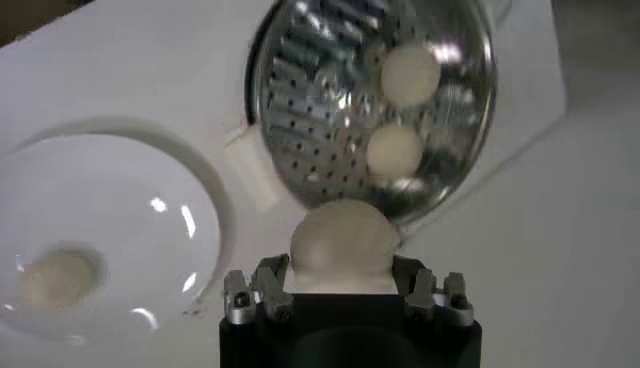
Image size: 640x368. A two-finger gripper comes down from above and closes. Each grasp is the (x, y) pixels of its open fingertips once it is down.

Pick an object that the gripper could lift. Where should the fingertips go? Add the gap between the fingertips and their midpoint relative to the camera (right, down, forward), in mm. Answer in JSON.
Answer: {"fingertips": [[43, 254], [74, 306]], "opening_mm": 89, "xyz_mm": [-372, 132, 463]}

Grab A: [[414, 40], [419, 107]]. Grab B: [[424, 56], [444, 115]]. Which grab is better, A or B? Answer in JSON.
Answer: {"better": "A", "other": "finger_hits_object"}

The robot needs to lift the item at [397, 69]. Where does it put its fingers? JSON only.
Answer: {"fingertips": [[405, 39], [407, 113]]}

